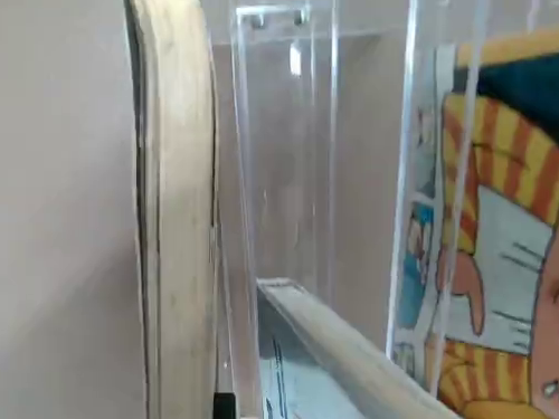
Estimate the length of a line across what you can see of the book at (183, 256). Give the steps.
Actual size ≈ 1.4 cm
Endpoints: (138, 259), (212, 255)
Size in pixels = sqrt((212 - 138)^2 + (259 - 255)^2) = 74 px
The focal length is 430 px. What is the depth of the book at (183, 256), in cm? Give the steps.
Depth = focal length * actual size / size in pixels = 430 * 1.4 / 74 = 8.1 cm
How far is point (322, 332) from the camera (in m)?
0.184
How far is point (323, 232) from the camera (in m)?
0.333
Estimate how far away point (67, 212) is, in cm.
31.9
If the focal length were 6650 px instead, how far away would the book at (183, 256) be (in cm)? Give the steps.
Depth = focal length * actual size / size in pixels = 6650 * 1.4 / 74 = 125.8 cm
